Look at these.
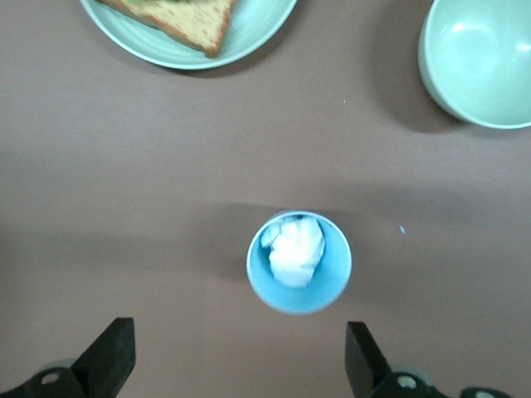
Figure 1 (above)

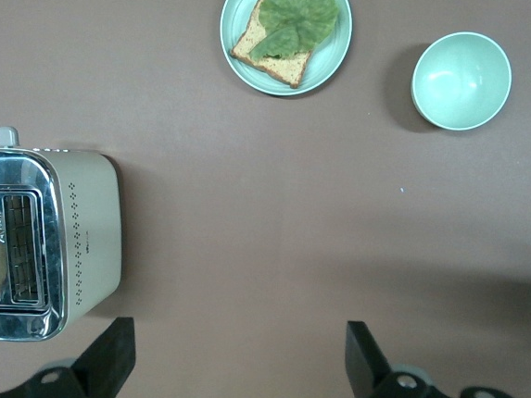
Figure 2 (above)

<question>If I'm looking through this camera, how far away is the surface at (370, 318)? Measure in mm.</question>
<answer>607 mm</answer>
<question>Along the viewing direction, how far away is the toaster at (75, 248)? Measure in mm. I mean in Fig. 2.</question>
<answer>472 mm</answer>
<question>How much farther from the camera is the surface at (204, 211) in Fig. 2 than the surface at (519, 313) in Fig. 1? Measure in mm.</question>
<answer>250 mm</answer>
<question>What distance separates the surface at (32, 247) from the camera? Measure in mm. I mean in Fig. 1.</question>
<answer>346 mm</answer>
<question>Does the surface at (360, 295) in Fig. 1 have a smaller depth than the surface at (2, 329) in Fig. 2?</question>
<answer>yes</answer>
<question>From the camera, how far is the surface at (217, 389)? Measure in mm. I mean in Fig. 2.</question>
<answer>642 mm</answer>
